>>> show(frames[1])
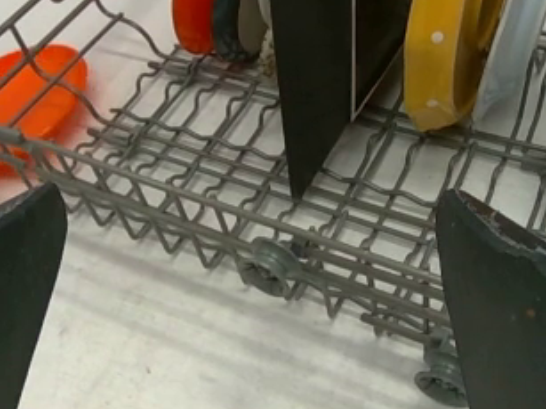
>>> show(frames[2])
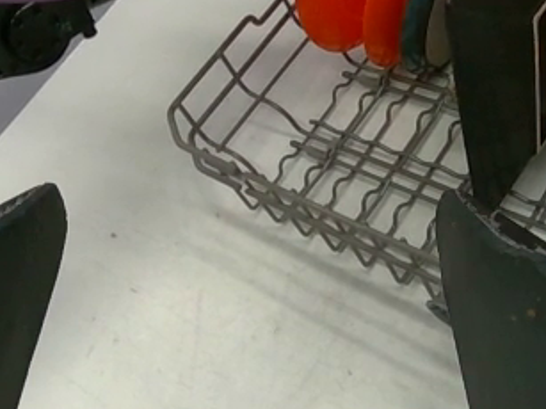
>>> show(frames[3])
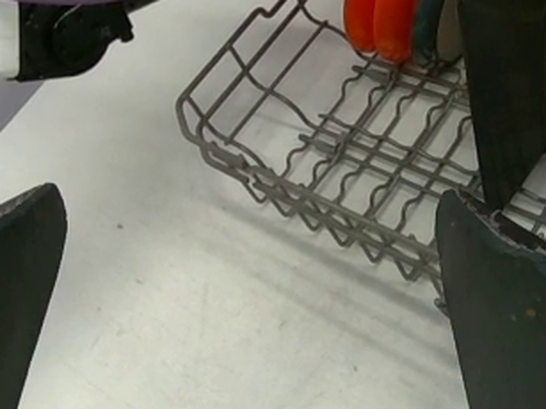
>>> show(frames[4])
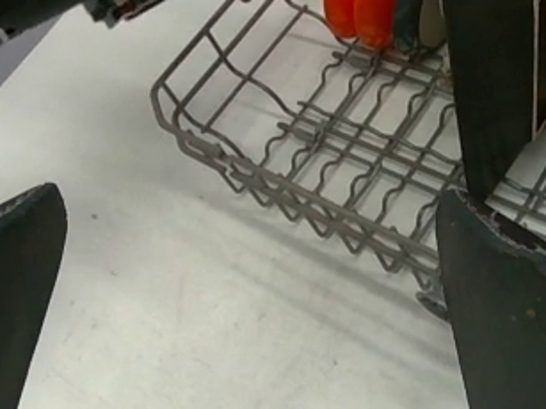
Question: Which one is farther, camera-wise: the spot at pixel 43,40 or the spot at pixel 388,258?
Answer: the spot at pixel 43,40

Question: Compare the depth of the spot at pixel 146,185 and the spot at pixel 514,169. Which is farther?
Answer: the spot at pixel 146,185

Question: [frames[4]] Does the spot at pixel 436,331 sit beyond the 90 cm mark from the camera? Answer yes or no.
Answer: no

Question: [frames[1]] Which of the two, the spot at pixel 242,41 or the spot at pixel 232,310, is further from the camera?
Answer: the spot at pixel 242,41

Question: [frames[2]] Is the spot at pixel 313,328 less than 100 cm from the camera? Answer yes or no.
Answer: yes

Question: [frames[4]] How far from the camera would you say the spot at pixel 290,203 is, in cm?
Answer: 51.8 cm

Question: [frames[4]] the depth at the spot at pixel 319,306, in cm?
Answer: 50.1 cm

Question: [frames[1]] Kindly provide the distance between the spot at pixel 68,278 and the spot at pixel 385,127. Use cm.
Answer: 24.2 cm

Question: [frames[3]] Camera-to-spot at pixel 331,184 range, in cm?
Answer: 57.0 cm

